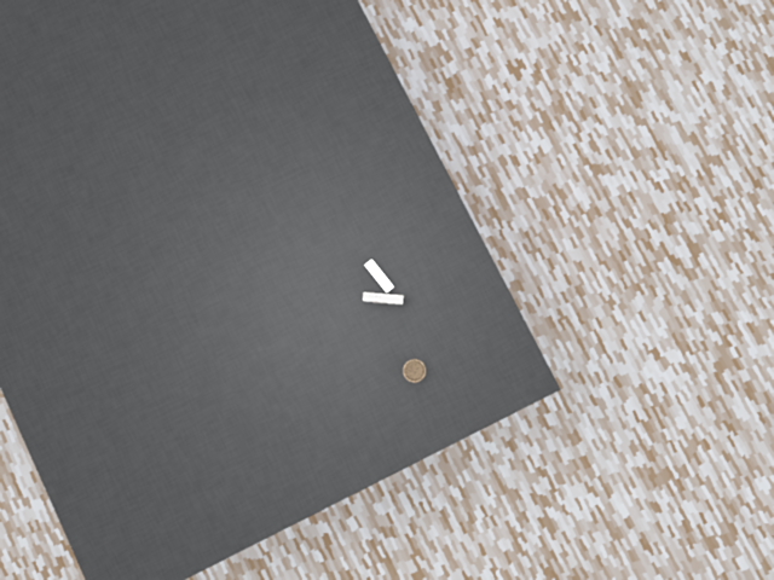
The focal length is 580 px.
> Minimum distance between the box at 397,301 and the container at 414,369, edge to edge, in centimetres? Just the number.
10.9
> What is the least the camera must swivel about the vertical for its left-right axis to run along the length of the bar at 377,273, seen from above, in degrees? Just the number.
51
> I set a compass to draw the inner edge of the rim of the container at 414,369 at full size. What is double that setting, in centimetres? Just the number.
3.8
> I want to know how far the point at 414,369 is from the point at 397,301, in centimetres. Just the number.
14.2
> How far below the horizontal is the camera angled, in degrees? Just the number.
86
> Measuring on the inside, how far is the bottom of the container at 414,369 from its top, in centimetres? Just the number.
1.7
